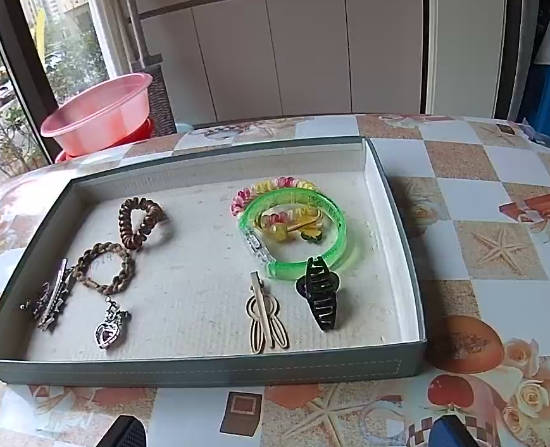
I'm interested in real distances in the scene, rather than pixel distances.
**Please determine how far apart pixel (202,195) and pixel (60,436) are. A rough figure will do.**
Around 23 centimeters.

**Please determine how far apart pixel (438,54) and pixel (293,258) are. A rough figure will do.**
Around 131 centimeters.

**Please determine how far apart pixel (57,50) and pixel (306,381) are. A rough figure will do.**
Around 160 centimeters.

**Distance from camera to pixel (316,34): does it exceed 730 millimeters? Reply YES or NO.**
YES.

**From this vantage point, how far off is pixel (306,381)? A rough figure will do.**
20 centimeters, roughly.

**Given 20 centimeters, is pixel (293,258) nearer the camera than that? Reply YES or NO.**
NO.

